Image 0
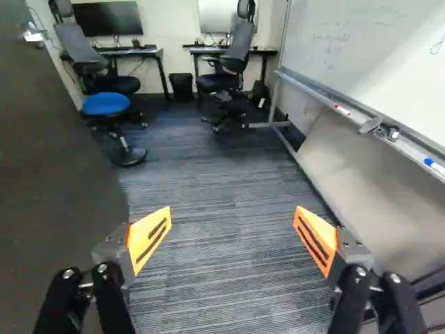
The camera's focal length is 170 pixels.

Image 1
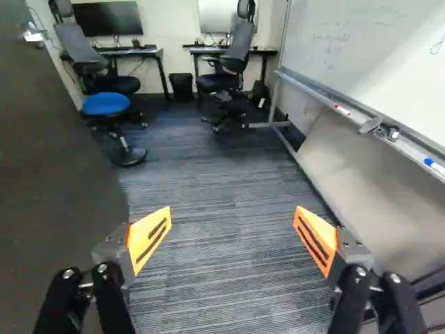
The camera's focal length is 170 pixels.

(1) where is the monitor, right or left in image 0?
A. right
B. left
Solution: B
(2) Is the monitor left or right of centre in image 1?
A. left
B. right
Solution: A
